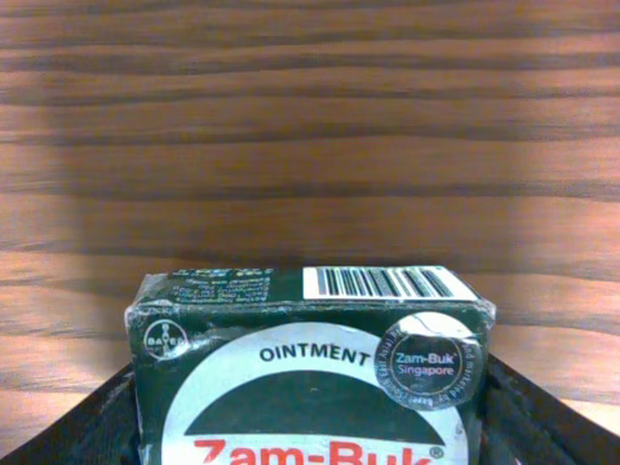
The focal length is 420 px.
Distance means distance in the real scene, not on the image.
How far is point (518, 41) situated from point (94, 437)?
0.336 ft

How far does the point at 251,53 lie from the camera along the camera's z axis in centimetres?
8.4

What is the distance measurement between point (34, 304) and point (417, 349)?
0.086 metres

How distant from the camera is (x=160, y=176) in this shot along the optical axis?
89 mm

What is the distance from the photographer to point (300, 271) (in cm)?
8.4

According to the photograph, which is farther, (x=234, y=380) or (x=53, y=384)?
(x=53, y=384)

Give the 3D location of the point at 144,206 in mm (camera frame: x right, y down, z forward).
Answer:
(-36, -6, 90)

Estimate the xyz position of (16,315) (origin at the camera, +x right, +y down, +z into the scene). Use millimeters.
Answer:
(-69, 20, 95)

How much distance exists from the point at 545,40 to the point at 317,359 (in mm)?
76

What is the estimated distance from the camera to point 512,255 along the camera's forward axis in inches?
3.67

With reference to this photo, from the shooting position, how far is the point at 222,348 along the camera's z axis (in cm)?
6.7

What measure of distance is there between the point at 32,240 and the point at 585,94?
122 millimetres

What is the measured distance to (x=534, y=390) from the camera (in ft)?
0.230

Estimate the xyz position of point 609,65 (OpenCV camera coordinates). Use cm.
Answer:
(6.0, -3.4, 8.5)

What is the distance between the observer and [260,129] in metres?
0.087

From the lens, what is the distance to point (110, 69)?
0.084 meters

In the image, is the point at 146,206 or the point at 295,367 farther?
the point at 146,206

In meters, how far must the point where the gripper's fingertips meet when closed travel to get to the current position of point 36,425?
0.067

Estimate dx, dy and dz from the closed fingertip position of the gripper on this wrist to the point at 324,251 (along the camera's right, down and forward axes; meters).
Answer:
(0.006, -0.030, -0.002)

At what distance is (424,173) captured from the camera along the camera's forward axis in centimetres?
8.9

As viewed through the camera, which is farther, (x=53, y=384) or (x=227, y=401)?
(x=53, y=384)

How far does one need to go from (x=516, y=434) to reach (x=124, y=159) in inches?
3.44

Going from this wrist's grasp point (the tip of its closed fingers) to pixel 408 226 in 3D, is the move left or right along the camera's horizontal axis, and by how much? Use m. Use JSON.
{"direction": "right", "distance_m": 0.025}

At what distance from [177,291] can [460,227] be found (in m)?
0.060
